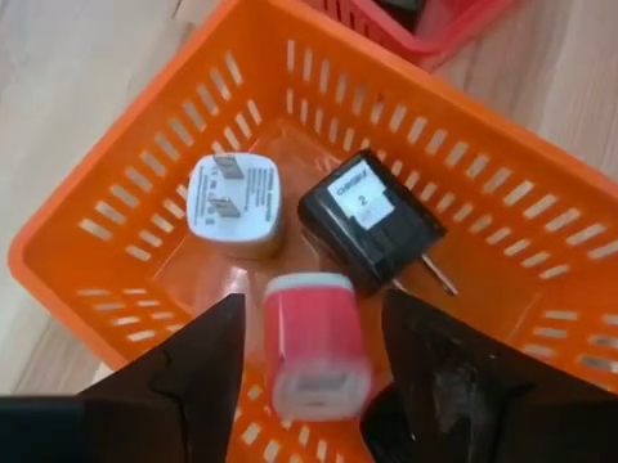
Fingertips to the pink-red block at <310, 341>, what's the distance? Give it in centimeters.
I estimate 1 centimeter.
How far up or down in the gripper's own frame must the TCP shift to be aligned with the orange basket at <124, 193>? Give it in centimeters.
The gripper should go 2 centimeters up.
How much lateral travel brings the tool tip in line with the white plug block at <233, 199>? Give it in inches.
Approximately 1 inch to the left.
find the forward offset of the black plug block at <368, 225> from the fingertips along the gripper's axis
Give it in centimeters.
3 centimeters ahead.
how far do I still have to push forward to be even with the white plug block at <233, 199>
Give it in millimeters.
About 37 millimeters along the axis.
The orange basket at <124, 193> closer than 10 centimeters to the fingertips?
yes
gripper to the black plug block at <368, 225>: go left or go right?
Looks like right.
